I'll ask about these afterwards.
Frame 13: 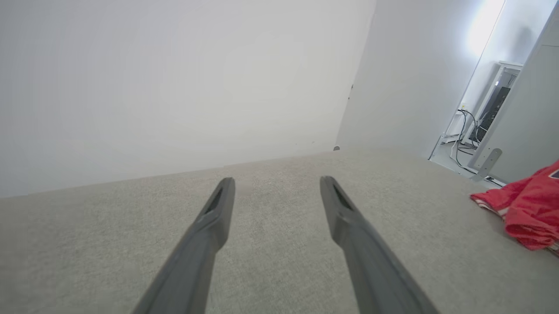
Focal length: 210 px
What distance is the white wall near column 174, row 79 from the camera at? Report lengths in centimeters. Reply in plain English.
Estimated at 40.7 cm.
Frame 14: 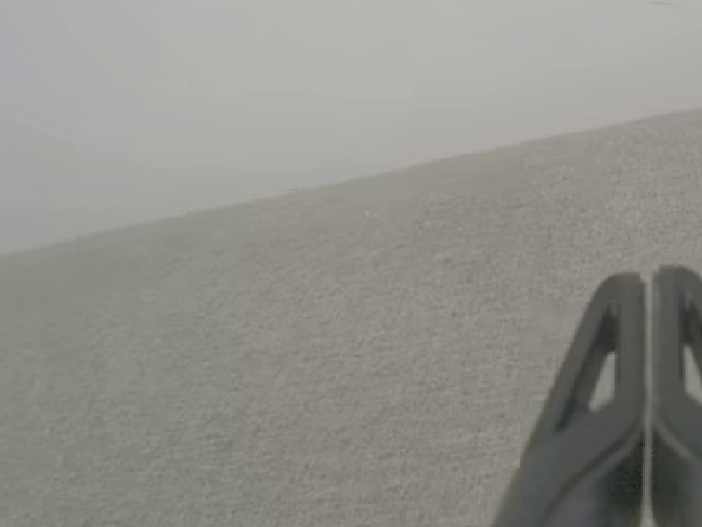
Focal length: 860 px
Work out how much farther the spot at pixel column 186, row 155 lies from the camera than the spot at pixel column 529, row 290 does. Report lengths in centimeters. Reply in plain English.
Depth difference is 41.6 cm.
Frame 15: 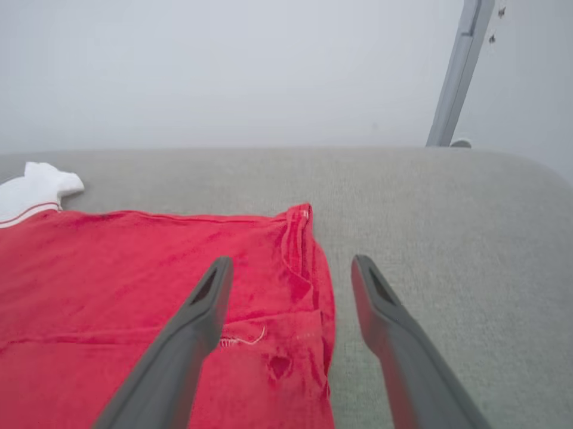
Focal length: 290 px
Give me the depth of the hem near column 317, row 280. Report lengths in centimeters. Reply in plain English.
Looks like 22.4 cm.
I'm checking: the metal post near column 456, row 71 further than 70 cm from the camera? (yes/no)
No.
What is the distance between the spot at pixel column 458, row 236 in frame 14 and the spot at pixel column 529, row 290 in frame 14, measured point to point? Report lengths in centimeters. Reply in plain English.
The distance is about 6.5 cm.
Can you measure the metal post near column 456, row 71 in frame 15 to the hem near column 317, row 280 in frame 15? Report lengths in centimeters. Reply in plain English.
Roughly 46.7 cm.
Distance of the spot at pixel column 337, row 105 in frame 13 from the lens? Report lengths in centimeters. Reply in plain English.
Somewhere near 67.2 cm.
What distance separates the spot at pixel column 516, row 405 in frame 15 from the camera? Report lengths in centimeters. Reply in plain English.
16.7 cm, roughly.
